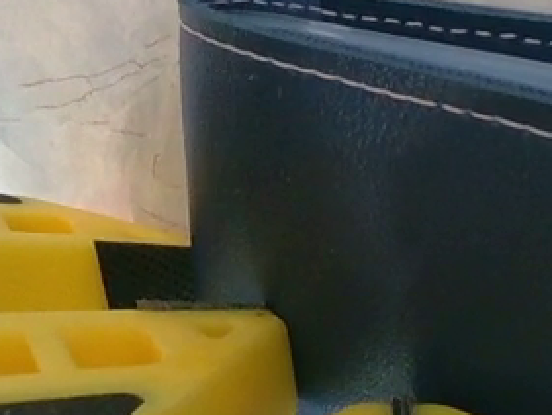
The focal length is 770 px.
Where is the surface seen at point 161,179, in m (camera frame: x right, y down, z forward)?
(-0.019, -0.005, 0.134)

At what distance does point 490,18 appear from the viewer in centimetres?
8.5

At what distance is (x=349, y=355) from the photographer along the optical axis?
97mm

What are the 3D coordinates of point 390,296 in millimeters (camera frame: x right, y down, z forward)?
(13, 10, 89)

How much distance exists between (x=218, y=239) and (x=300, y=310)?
16mm

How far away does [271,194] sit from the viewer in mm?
96

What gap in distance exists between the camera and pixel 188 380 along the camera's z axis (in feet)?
0.272

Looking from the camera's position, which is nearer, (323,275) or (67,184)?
(323,275)

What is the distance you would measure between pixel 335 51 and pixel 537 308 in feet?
0.113

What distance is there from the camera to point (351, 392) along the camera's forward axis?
0.100m

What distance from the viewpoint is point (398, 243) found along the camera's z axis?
3.38 inches

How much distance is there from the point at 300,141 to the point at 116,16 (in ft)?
0.166

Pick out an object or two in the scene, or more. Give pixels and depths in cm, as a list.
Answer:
- card holder [500,253]: 7.8 cm

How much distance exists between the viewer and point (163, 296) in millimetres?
128

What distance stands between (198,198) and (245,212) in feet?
0.037

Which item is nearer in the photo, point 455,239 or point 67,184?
point 455,239

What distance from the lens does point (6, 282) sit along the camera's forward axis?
117 millimetres
